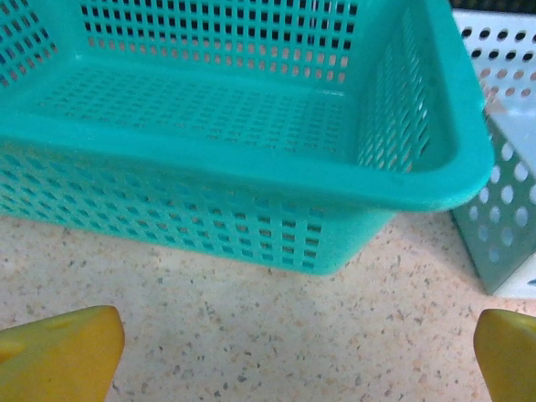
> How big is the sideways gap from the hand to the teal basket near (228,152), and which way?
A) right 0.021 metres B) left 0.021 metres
B)
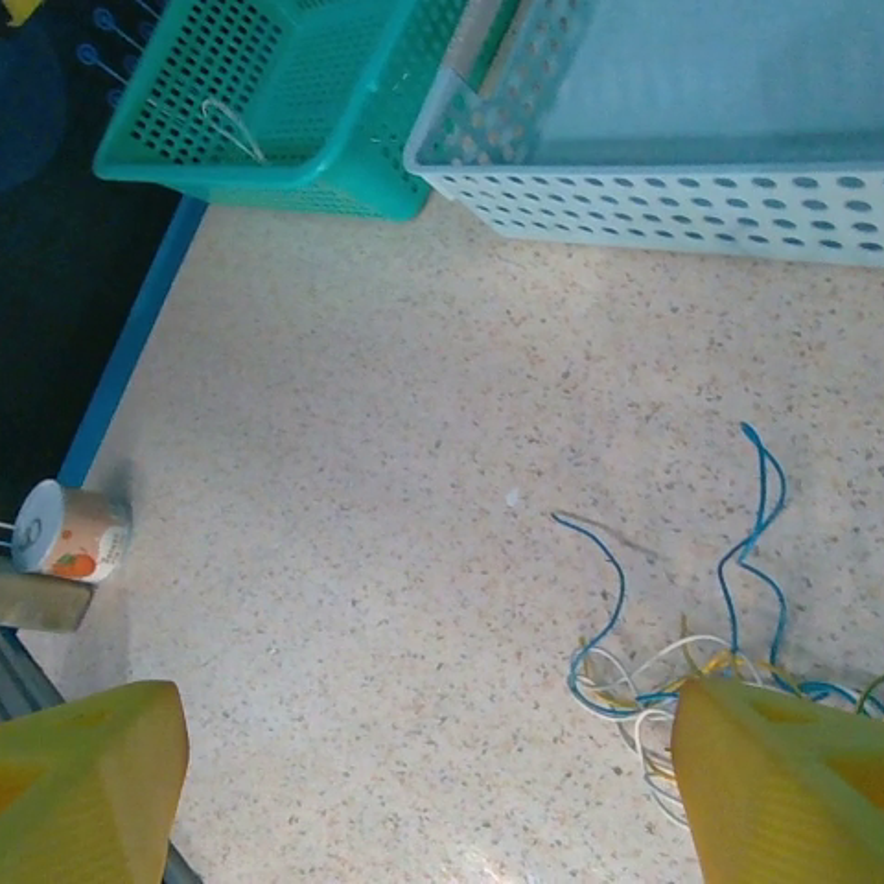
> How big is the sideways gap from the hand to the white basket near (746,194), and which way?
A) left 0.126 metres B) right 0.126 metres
B)
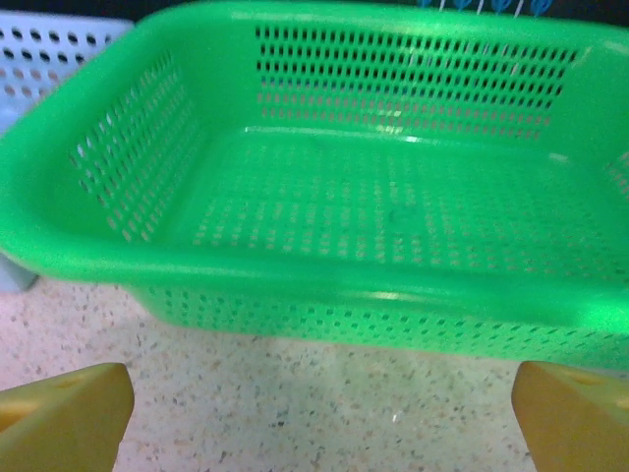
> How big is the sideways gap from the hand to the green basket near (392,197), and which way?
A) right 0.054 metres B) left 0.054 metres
A)
